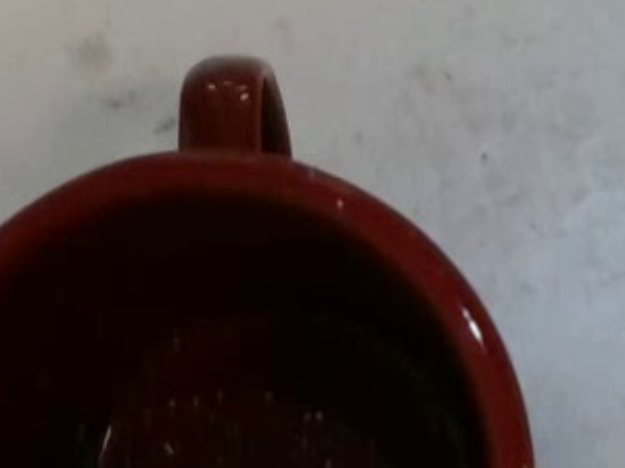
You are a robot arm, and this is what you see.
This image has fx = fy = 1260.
From this vantage point, how far off is the red mug @ (x=207, y=379)? Answer in a sentence. Answer: From where the picture was taken, the red mug @ (x=207, y=379) is about 244 millimetres away.
how about the surface at (x=375, y=141), is it farther than 500 millimetres from the camera Answer: no
What is the distance between the camera and the surface at (x=24, y=178)? Answer in a sentence. Answer: In camera coordinates, the surface at (x=24, y=178) has a depth of 292 millimetres.
Estimate the camera's range to the surface at (x=226, y=395). Answer in a sentence. Answer: The depth of the surface at (x=226, y=395) is 243 millimetres.
Looking at this photo, what's the depth of the surface at (x=611, y=356)? Answer in a sentence. Answer: The surface at (x=611, y=356) sits 266 millimetres from the camera.
Estimate depth: the surface at (x=542, y=377). Answer in a sentence. Answer: Looking through the camera, the surface at (x=542, y=377) is about 266 millimetres away.
